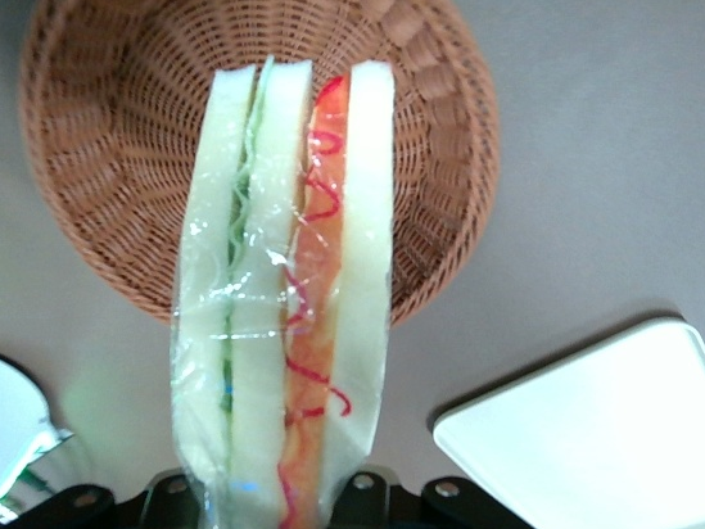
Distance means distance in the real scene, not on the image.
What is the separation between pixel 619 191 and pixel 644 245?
0.057 metres

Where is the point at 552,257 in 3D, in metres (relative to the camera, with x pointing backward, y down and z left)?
(-0.406, -0.005, -0.162)

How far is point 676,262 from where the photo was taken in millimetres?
405

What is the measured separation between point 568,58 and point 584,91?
2.6 centimetres

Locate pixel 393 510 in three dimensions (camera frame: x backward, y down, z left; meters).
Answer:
(-0.111, 0.056, -0.009)

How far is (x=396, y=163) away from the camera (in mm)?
343

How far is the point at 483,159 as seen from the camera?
30.4cm

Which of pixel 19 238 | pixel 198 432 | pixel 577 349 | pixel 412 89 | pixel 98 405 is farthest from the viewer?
pixel 98 405

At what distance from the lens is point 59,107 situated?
301 millimetres

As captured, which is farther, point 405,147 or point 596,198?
point 596,198

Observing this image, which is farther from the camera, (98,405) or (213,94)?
(98,405)

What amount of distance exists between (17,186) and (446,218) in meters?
0.326

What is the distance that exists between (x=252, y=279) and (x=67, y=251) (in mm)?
369

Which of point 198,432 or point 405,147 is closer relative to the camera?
point 198,432

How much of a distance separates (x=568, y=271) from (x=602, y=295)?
43 millimetres

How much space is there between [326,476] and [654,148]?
352mm

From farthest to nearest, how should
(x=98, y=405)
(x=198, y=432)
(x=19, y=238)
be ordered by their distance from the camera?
(x=98, y=405) > (x=19, y=238) > (x=198, y=432)

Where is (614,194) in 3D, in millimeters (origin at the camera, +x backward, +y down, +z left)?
(-374, -52, -194)

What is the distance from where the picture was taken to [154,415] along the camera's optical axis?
0.524 meters

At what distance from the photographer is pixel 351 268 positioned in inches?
4.46

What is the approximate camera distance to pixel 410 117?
1.080 ft

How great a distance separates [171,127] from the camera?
337mm

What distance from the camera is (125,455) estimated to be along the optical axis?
1.852ft
